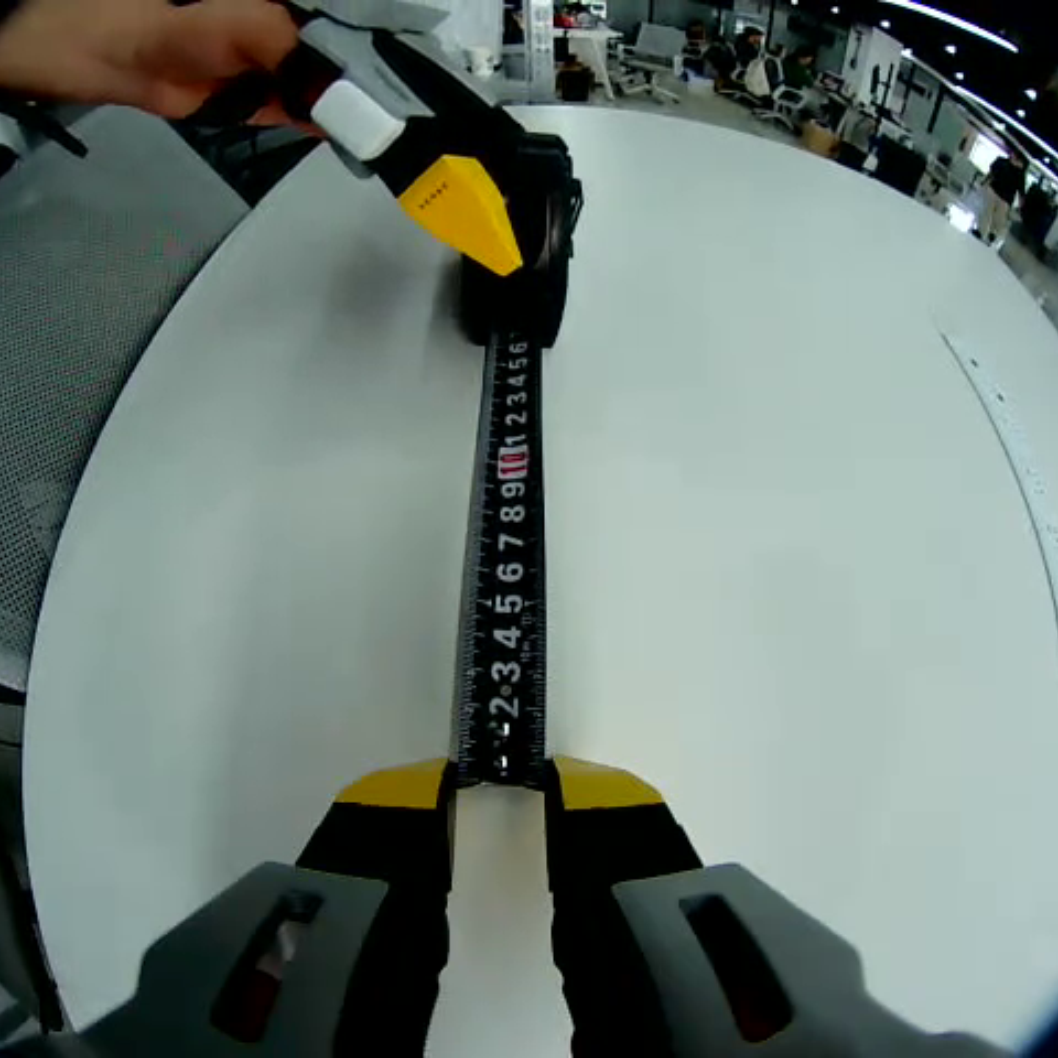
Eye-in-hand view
<question>What does the tape measure near (503, 585) measure across (centimetres)?</question>
<answer>That'd be about 2.2 centimetres.</answer>
<question>how far away is the tape measure near (503, 585) from the camera in this shot
Answer in centimetres.</question>
<answer>Around 12.9 centimetres.</answer>
